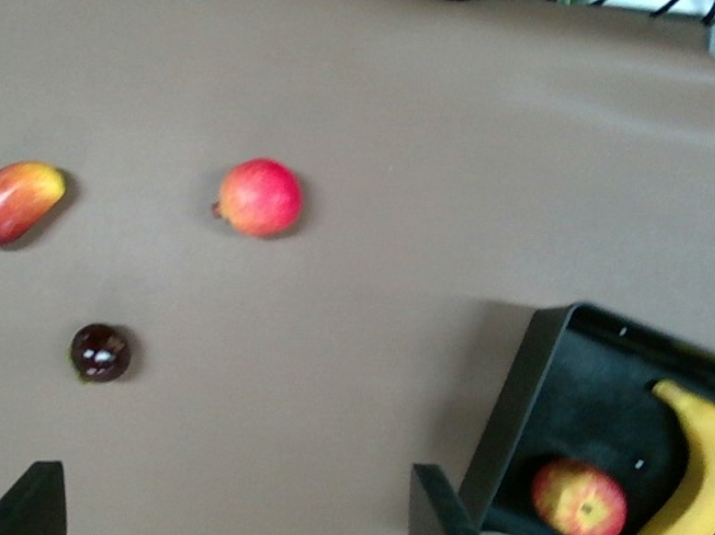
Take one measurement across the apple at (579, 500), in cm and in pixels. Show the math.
True size ~ 6.8 cm
Opposite edges: (558, 529), (602, 470)
Apparent size = sqrt((602 - 558)**2 + (529 - 470)**2) = 74 px
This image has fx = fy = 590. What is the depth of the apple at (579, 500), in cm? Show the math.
Depth = focal length * true size / apparent size = 590 * 6.8 / 74 = 54.2 cm
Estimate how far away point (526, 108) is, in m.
0.590
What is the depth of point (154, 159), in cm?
62.5
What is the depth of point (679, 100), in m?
0.576
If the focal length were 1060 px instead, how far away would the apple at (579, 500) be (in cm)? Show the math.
Depth = focal length * true size / apparent size = 1060 * 6.8 / 74 = 97.4 cm
